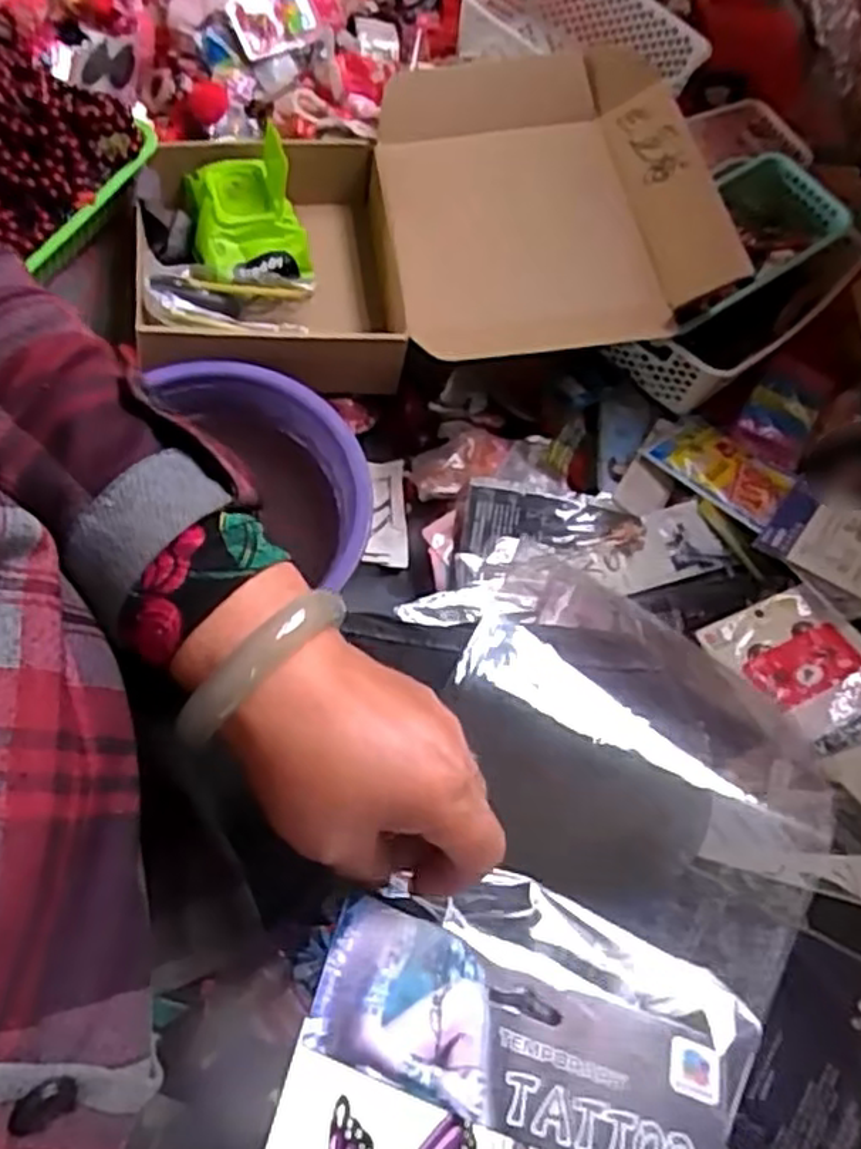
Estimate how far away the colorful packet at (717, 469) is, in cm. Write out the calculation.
Opposite edges: (653, 432), (775, 513)
True span: about 14.6 cm
Span in pixels = sqrt((775 - 653)^2 + (513 - 432)^2) = 146 px
Focal length: about 870 px
Distance = focal length * true span / span in pixels = 870 * 14.6 / 146 = 87.0 cm
